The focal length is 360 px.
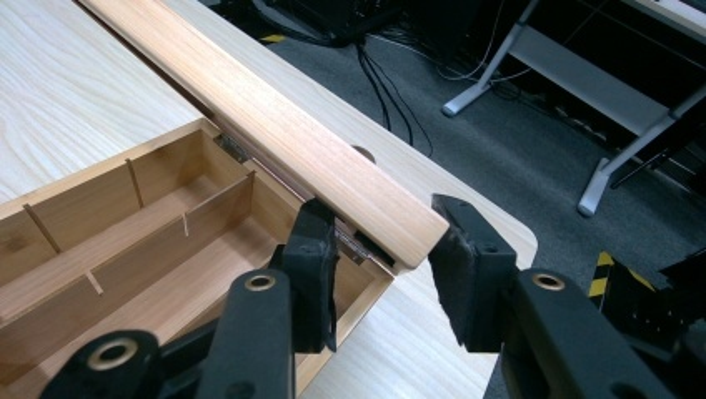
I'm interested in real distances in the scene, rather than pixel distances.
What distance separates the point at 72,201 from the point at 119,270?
67mm

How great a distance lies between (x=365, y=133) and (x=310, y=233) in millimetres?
429

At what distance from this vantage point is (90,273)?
230 millimetres

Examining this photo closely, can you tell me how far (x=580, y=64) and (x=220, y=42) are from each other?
159.4 cm

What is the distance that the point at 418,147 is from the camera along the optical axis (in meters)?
1.495

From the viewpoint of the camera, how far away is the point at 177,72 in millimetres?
95

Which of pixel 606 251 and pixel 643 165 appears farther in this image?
pixel 643 165

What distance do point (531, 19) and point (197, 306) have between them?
183.4 cm

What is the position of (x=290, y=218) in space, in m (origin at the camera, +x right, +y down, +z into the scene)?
(-0.053, 0.016, 0.313)

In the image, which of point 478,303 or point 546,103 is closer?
point 478,303

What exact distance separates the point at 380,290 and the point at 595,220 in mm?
1635

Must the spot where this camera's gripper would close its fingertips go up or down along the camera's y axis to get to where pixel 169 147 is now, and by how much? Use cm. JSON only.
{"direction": "up", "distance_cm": 5.3}

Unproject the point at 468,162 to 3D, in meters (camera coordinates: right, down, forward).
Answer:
(0.496, -0.163, 1.528)

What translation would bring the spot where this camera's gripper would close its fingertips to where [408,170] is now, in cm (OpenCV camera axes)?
(6.7, -4.8, 36.6)

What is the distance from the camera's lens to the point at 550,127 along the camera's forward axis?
1.897 m

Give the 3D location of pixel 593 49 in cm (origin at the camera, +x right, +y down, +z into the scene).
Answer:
(102.4, -64.2, 151.5)

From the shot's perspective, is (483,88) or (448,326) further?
(483,88)

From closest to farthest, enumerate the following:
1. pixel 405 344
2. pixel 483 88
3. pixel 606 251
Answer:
pixel 405 344
pixel 606 251
pixel 483 88

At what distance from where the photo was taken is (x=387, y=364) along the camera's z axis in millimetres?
318

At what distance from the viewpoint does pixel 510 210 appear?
1420mm

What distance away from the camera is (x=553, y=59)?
5.227 ft

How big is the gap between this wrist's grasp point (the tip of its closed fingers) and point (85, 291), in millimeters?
227

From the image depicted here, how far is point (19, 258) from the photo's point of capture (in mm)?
261

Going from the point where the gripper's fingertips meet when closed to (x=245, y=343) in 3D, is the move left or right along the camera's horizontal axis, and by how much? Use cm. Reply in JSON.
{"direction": "left", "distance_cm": 2.5}

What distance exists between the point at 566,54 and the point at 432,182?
149.0 centimetres

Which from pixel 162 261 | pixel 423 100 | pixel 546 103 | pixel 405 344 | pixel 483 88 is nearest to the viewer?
pixel 162 261

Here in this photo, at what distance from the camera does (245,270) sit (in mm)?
327
